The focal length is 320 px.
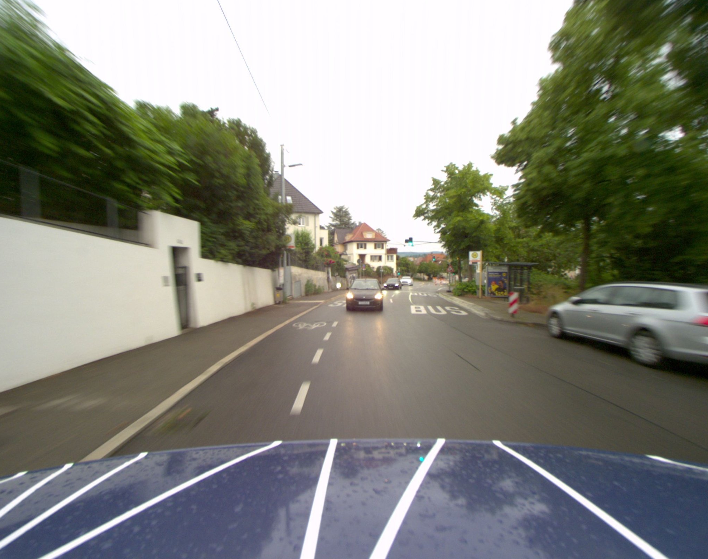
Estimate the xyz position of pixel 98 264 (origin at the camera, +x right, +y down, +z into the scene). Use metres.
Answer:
(-4.63, -0.27, 5.41)

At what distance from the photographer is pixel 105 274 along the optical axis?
554 centimetres

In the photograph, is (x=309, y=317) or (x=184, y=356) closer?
(x=184, y=356)

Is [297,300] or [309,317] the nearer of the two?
[309,317]

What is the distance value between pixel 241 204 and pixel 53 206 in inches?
221

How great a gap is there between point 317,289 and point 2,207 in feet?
63.5

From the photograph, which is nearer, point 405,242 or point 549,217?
point 549,217

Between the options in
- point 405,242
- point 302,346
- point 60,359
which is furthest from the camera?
point 405,242

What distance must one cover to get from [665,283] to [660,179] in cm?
620

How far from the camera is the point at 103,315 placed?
5.42 metres

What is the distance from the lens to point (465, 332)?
9640mm

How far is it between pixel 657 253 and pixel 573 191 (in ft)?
21.2

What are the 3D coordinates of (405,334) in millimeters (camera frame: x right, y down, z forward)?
(1395, 1563, 9155)

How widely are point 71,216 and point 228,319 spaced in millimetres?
5330

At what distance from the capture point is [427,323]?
11.4 meters

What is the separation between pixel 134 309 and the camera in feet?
20.4

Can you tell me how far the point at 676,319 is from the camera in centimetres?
532

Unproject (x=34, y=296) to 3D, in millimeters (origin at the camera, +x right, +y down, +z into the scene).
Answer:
(-4569, 238, 4213)

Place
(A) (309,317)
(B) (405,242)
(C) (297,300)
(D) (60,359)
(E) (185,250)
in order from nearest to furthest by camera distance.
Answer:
(D) (60,359) < (E) (185,250) < (A) (309,317) < (C) (297,300) < (B) (405,242)

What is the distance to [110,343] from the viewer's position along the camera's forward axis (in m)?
5.54

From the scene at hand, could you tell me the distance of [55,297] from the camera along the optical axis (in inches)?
178

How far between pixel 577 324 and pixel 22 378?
399 inches

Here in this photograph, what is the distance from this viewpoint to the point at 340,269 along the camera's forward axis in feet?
116
